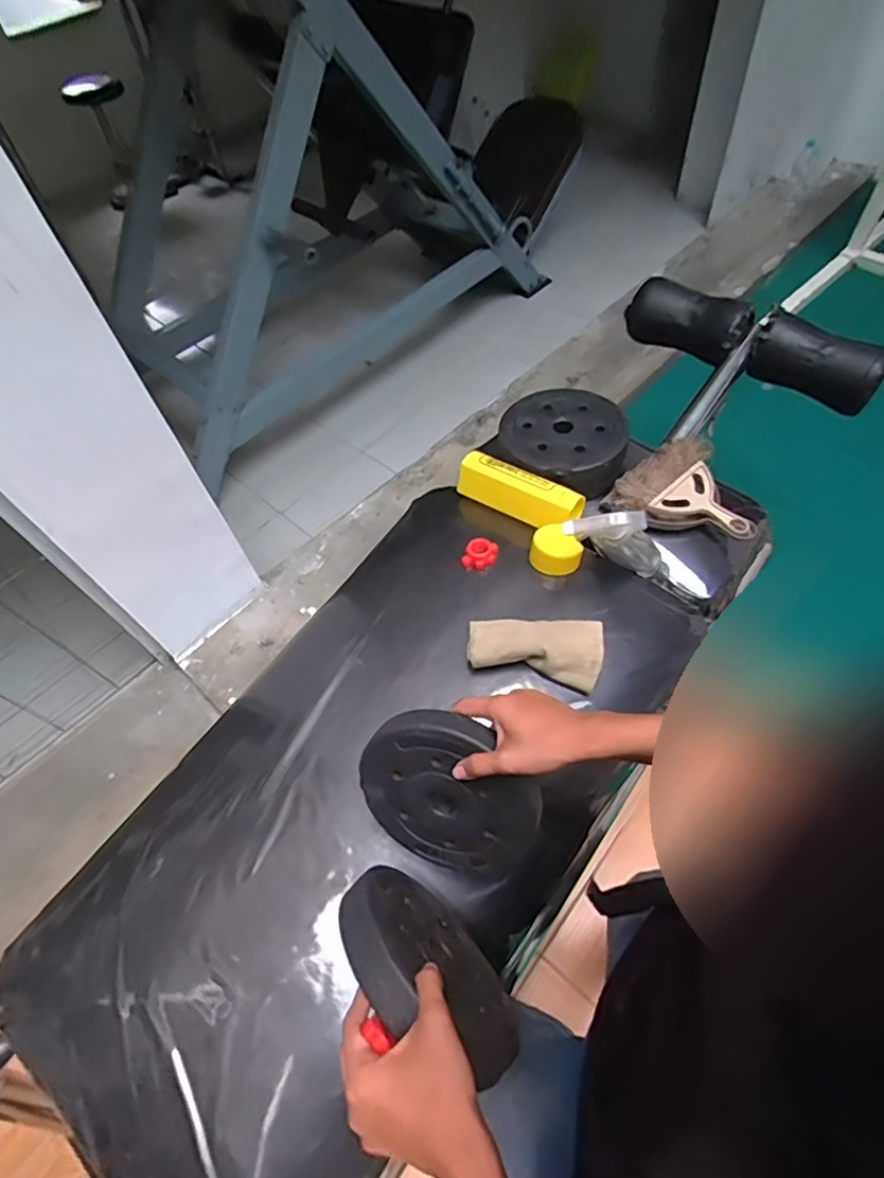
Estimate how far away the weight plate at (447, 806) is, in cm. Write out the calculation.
Endpoints: (362, 792), (541, 792)
Real span: about 16.7 cm
Span in the image = 541 - 362 = 179 px
Focal length: about 600 px
Depth = focal length * real span / span in the image = 600 * 16.7 / 179 = 56.0 cm
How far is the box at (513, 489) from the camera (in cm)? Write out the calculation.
Endpoints: (460, 464), (581, 515)
Real span: about 18.8 cm
Span in the image = sqrt((581 - 460)^2 + (515 - 464)^2) = 131 px
Depth = focal length * real span / span in the image = 600 * 18.8 / 131 = 86.1 cm
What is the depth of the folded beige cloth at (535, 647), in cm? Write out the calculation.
Endpoints: (466, 654), (604, 656)
Real span: about 16.4 cm
Span in the image = sqrt((604 - 466)^2 + (656 - 654)^2) = 138 px
Depth = focal length * real span / span in the image = 600 * 16.4 / 138 = 71.3 cm
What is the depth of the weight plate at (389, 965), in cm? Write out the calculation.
Endpoints: (354, 883), (497, 1083)
Real span: about 20.4 cm
Span in the image = sqrt((497 - 354)^2 + (1083 - 883)^2) = 246 px
Depth = focal length * real span / span in the image = 600 * 20.4 / 246 = 49.8 cm
